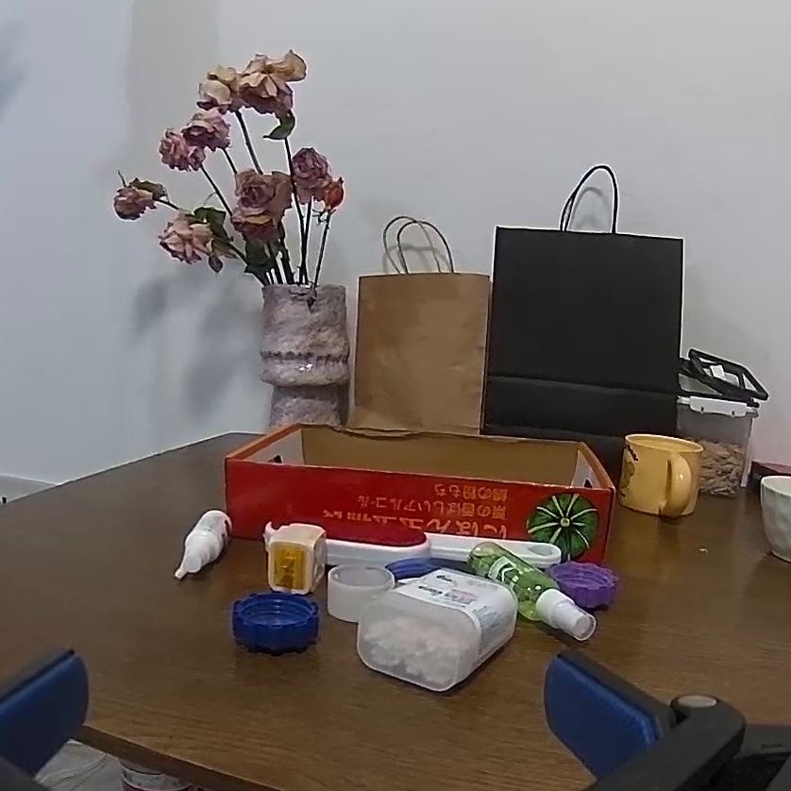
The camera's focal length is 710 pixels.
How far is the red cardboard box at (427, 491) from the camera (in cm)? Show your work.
True size: about 32.3 cm
Edge pixels: (225, 478), (612, 503)
Size in pixels = sqrt((612 - 225)^2 + (503 - 478)^2) = 388 px
Distance = focal length * true size / size in pixels = 710 * 32.3 / 388 = 59.1 cm
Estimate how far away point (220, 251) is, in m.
0.970
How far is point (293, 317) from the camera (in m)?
0.976
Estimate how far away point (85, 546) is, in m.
0.588
